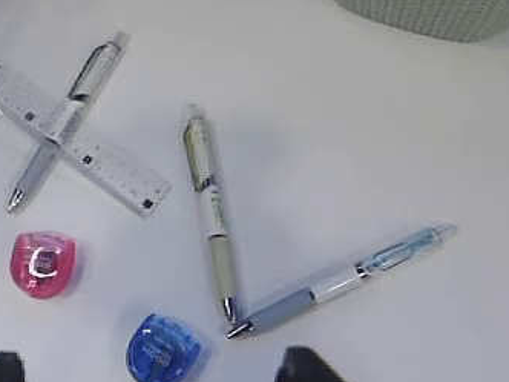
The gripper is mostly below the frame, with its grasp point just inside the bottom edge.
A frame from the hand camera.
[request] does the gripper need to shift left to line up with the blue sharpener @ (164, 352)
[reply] No.
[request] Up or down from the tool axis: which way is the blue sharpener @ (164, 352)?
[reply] Down.
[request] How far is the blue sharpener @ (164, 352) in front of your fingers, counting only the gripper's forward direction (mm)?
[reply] 260 millimetres.
